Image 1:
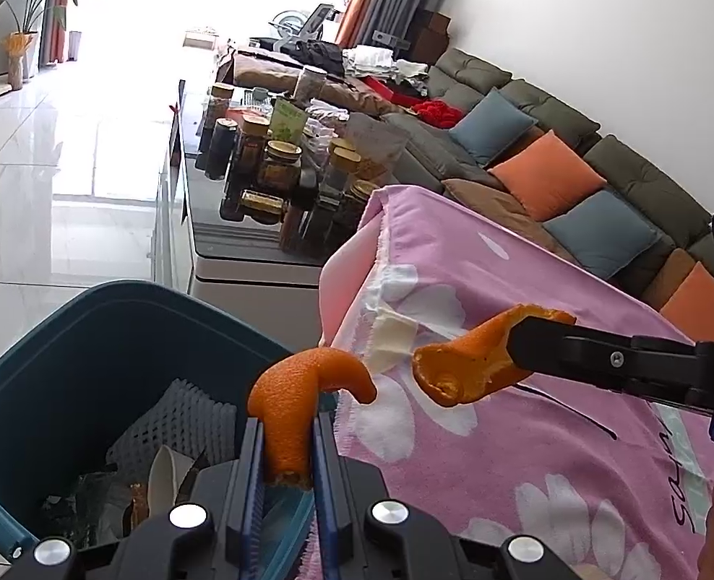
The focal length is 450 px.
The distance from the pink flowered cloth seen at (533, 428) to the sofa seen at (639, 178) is six feet.
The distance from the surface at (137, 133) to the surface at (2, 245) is four feet.
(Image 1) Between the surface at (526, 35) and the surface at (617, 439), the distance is ten feet.
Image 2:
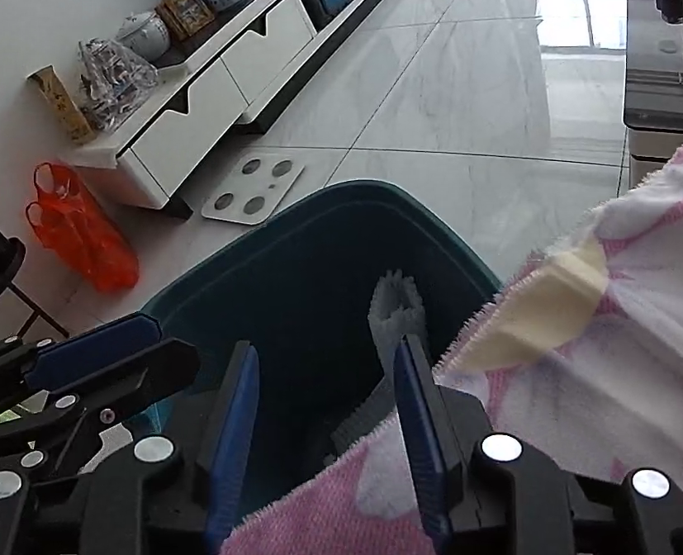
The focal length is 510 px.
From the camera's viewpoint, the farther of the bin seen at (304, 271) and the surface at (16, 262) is the surface at (16, 262).
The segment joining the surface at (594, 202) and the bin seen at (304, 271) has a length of three feet.
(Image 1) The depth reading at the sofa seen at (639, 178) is five feet.
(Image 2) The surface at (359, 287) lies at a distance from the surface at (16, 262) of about four feet.
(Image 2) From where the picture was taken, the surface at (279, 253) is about one foot away.
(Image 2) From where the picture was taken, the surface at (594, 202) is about three feet away.
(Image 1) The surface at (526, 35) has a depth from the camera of eight feet.
